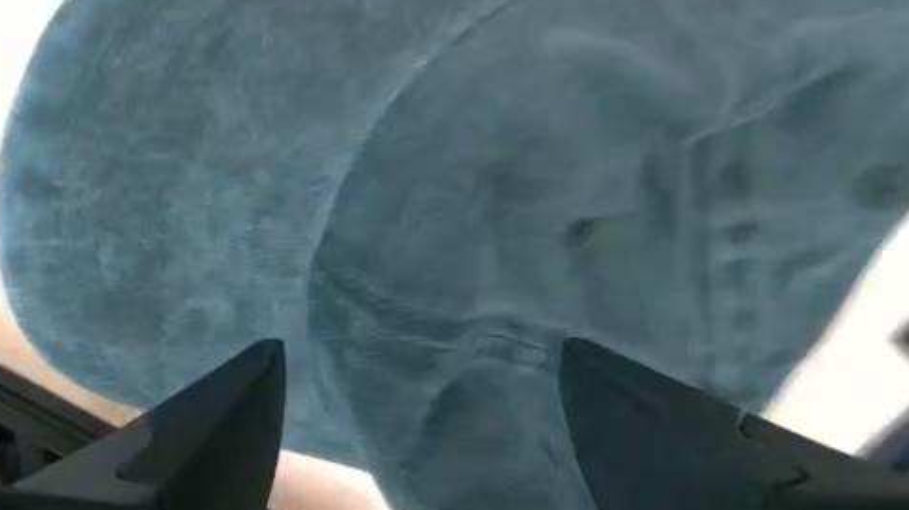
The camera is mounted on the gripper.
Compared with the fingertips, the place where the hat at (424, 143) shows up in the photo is higher.
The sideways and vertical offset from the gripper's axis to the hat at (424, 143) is 0.003 m to the right and 0.031 m up.
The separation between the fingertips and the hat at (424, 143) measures 0.068 m.
